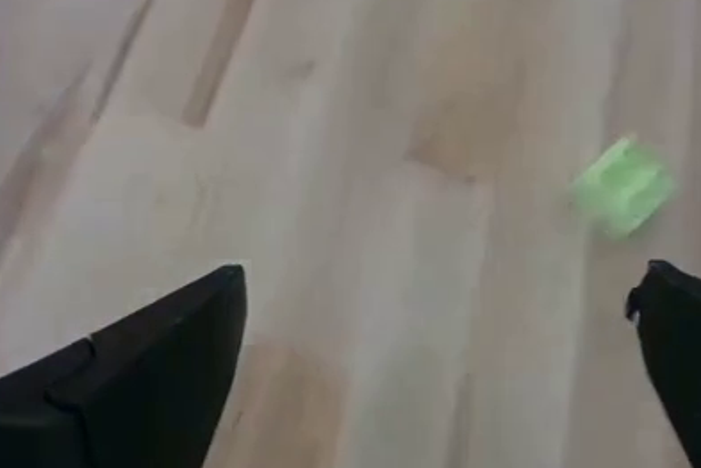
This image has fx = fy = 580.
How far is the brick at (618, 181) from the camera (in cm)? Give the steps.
True span ≈ 3.3 cm
Opposite edges: (596, 159), (651, 214)
Apparent span = √((651 − 596)² + (214 − 159)²) = 78 px
Distance = focal length × true span / apparent span = 580 × 3.3 / 78 = 24.5 cm
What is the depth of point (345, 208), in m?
0.25
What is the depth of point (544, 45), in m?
0.29
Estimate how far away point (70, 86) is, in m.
0.25
